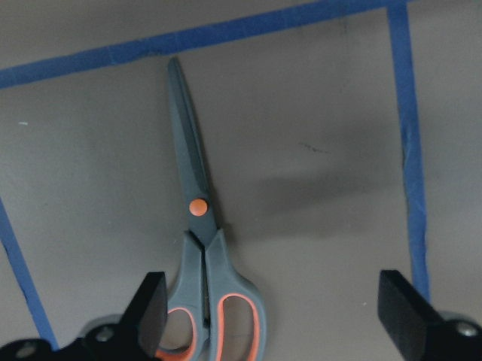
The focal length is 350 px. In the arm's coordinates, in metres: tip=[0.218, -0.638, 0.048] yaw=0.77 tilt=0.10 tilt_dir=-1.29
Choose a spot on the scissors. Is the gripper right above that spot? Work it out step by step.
Scissors: at (206, 265)
Going straight down, the gripper lands at: (267, 261)
Offset right in the picture ≈ -0.035 m
Offset up in the picture ≈ 0.002 m
Picture right, in the arm's axes = (cos(yaw), sin(yaw)) = (cos(0.77), sin(0.77)) = (0.718, 0.696)
Picture up, in the arm's axes = (-sin(yaw), cos(yaw)) = (-0.696, 0.718)
Move = offset right × picture right + offset up × picture up = -0.035 × (0.718, 0.696) + 0.002 × (-0.696, 0.718) = (-0.027, -0.023) m
New position = tip + move = (0.218, -0.638) + (-0.027, -0.023) = (0.191, -0.661) m
Length of the move = √((-0.027)² + (-0.023)²) = 0.035 m
Lined up (within 0.02 m)? 0.035 ≥ 0.02, so no
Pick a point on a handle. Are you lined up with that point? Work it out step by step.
Handle: at (227, 283)
Going straight down, the gripper lands at: (267, 261)
Offset right in the picture ≈ -0.024 m
Offset up in the picture ≈ -0.009 m
Picture right, in the arm's axes = (cos(yaw), sin(yaw)) = (cos(0.77), sin(0.77)) = (0.718, 0.696)
Picture up, in the arm's axes = (-sin(yaw), cos(yaw)) = (-0.696, 0.718)
Move = offset right × picture right + offset up × picture up = -0.024 × (0.718, 0.696) + (-0.009) × (-0.696, 0.718) = (-0.011, -0.023) m
New position = tip + move = (0.218, -0.638) + (-0.011, -0.023) = (0.207, -0.661) m
Length of the move = √((-0.011)² + (-0.023)²) = 0.025 m
Lined up (within 0.02 m)? 0.025 ≥ 0.02, so no
